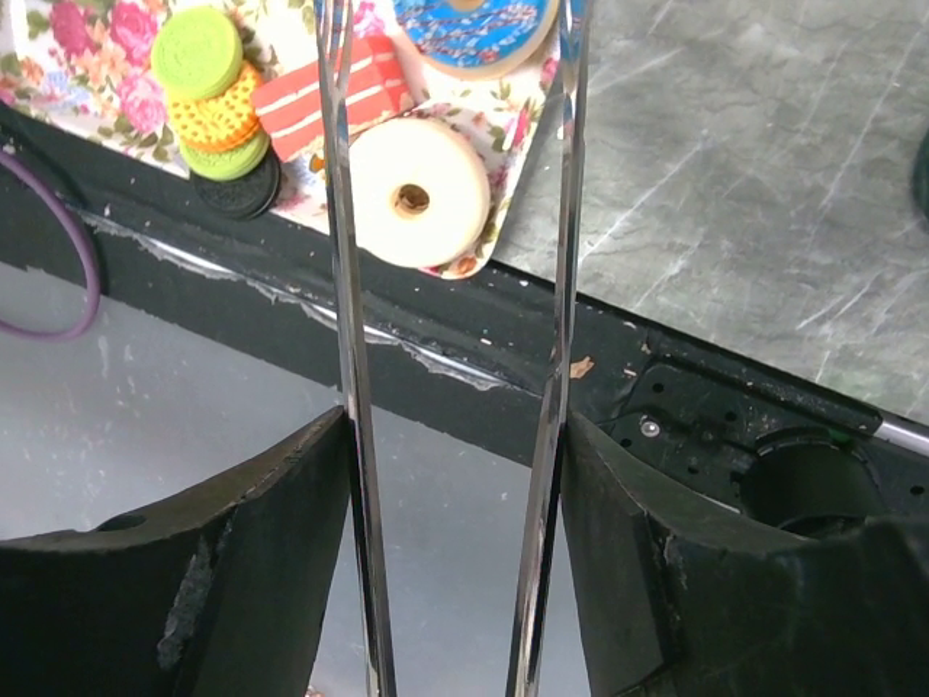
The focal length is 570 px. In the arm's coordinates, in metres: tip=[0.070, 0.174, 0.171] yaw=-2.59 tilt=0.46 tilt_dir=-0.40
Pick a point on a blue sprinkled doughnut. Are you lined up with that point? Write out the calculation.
Blue sprinkled doughnut: pixel (472, 39)
Going straight down, the gripper lands at: (558, 232)
Offset right in the picture ~ -0.033 m
Offset up in the picture ~ 0.086 m
Picture right, in the arm's axes = (cos(yaw), sin(yaw)) = (cos(-2.59), sin(-2.59)) = (-0.852, -0.524)
Picture up, in the arm's axes = (-sin(yaw), cos(yaw)) = (0.524, -0.852)
Move = offset right * picture right + offset up * picture up = -0.033 * (-0.852, -0.524) + 0.086 * (0.524, -0.852) = (0.073, -0.056) m
Goal = tip + move = (0.070, 0.174) + (0.073, -0.056) = (0.143, 0.118) m
Distance to move = sqrt(0.073**2 + (-0.056)**2) = 0.092 m
Lined up (within 0.02 m)? 0.092 >= 0.02, so no
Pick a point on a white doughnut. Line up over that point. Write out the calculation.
White doughnut: pixel (421, 188)
Going straight down, the gripper lands at: (558, 232)
Offset right in the picture ~ -0.060 m
Offset up in the picture ~ 0.025 m
Picture right, in the arm's axes = (cos(yaw), sin(yaw)) = (cos(-2.59), sin(-2.59)) = (-0.852, -0.524)
Picture up, in the arm's axes = (-sin(yaw), cos(yaw)) = (0.524, -0.852)
Move = offset right * picture right + offset up * picture up = -0.060 * (-0.852, -0.524) + 0.025 * (0.524, -0.852) = (0.064, 0.010) m
Goal = tip + move = (0.070, 0.174) + (0.064, 0.010) = (0.134, 0.184) m
Distance to move = sqrt(0.064**2 + 0.010**2) = 0.065 m
Already lined up (within 0.02 m)? 0.065 >= 0.02, so no
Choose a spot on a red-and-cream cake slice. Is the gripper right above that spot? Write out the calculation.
Red-and-cream cake slice: pixel (285, 102)
Going straight down, the gripper lands at: (558, 232)
Offset right in the picture ~ -0.122 m
Offset up in the picture ~ 0.061 m
Picture right, in the arm's axes = (cos(yaw), sin(yaw)) = (cos(-2.59), sin(-2.59)) = (-0.852, -0.524)
Picture up, in the arm's axes = (-sin(yaw), cos(yaw)) = (0.524, -0.852)
Move = offset right * picture right + offset up * picture up = -0.122 * (-0.852, -0.524) + 0.061 * (0.524, -0.852) = (0.136, 0.012) m
Goal = tip + move = (0.070, 0.174) + (0.136, 0.012) = (0.206, 0.186) m
Distance to move = sqrt(0.136**2 + 0.012**2) = 0.137 m
Lined up (within 0.02 m)? 0.137 >= 0.02, so no
